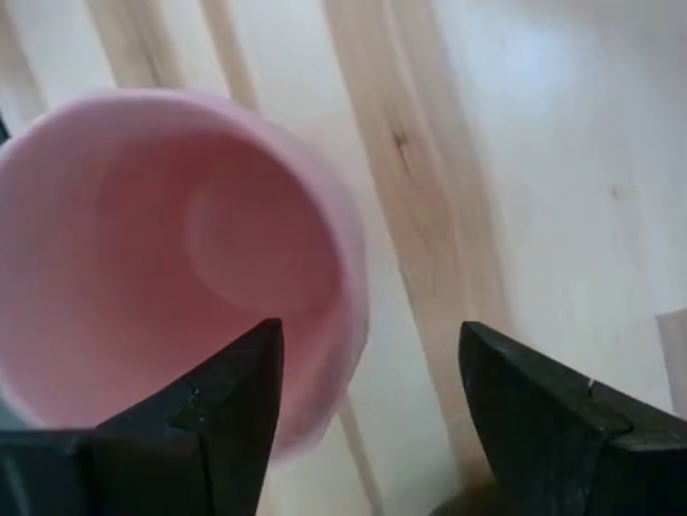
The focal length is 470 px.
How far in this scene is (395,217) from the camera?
0.629 feet

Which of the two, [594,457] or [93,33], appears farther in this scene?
[93,33]

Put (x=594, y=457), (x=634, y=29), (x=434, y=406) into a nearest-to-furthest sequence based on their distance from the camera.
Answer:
(x=594, y=457), (x=634, y=29), (x=434, y=406)

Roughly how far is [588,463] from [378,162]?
14.4 centimetres

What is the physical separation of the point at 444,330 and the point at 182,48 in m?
0.163

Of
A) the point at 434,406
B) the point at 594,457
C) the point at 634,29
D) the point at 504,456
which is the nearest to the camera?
the point at 594,457

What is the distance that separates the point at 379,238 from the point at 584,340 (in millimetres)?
93

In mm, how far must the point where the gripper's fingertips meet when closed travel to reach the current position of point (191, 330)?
93

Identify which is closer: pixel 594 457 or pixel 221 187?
pixel 594 457

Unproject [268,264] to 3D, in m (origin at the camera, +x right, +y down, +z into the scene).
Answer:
(-0.032, 0.003, 0.194)

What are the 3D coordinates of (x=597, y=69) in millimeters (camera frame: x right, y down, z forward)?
(95, -70, 174)

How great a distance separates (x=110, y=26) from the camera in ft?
0.637

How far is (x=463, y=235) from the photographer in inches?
7.46

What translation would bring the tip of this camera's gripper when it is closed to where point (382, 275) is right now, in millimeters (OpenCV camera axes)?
(9, -11, 88)

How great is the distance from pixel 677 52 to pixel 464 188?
0.088 meters

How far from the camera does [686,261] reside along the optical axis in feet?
0.592

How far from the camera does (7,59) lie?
203mm

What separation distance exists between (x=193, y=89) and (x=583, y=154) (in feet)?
0.522

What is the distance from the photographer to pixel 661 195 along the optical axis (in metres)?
0.177

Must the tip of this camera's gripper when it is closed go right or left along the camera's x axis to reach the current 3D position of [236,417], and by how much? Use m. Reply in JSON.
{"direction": "left", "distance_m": 0.024}

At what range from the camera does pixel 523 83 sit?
0.584ft

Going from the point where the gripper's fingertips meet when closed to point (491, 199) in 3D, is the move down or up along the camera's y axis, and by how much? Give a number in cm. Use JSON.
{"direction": "up", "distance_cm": 4.2}

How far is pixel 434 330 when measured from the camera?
0.653 ft

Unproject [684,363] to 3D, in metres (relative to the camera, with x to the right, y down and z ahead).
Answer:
(0.136, 0.042, 0.187)

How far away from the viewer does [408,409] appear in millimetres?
209

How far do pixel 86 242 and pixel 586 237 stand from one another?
0.180 metres
